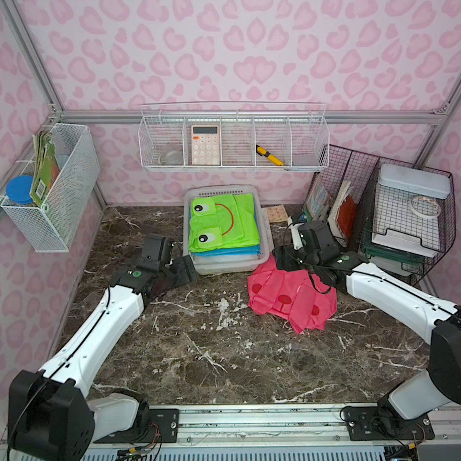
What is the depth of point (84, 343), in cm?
46.0
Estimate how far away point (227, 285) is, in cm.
100.2
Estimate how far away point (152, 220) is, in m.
1.19
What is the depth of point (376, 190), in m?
1.03
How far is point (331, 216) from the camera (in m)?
1.02
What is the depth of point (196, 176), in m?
1.18
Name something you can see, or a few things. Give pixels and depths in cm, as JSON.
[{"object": "tan patterned card", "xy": [276, 214], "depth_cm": 119.1}, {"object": "white calculator", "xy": [205, 148], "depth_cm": 95.9}, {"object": "black wire rack", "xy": [401, 214], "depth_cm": 91.4}, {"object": "green booklets in basket", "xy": [47, 165], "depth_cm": 74.3}, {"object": "white plastic lidded box", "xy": [402, 220], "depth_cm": 89.8}]
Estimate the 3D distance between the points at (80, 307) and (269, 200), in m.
0.79
